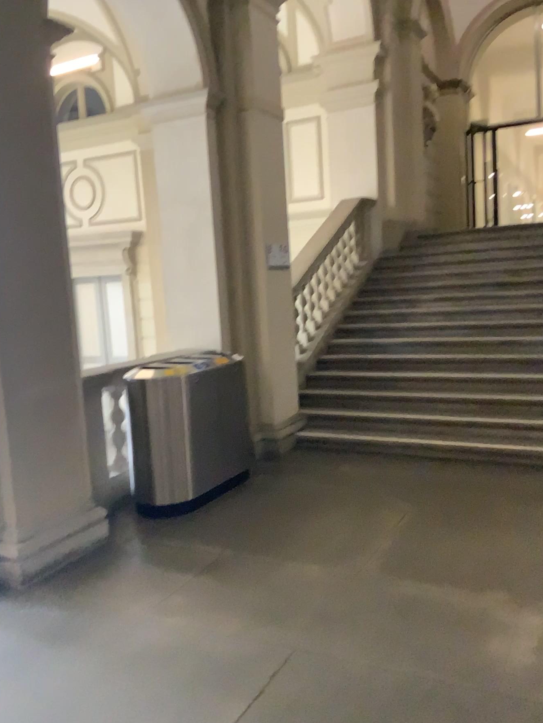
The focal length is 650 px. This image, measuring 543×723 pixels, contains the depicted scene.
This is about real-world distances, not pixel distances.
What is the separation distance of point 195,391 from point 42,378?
1.14 meters

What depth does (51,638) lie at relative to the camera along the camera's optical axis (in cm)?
301

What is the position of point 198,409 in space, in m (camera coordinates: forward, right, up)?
(4.67, -0.52, -0.34)

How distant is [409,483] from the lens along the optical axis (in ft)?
15.7

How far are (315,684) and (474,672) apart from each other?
2.03 feet

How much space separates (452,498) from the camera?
447 centimetres

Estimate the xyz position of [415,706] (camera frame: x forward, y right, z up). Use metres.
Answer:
(2.35, 0.52, -1.23)

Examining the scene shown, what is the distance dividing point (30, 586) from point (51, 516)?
465mm

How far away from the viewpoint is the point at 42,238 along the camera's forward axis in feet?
12.5

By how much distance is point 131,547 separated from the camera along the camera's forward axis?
13.2ft

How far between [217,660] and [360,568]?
106 cm

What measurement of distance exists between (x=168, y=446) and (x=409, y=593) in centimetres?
192

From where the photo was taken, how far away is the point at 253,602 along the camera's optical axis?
3247 millimetres

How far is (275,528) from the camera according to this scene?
415 centimetres

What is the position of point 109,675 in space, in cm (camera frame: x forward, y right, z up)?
(270, -66, -129)

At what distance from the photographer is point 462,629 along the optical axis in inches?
113

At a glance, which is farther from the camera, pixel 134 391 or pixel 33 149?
pixel 134 391

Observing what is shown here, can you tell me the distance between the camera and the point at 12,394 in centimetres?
362

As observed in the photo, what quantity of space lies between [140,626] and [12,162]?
8.31 ft
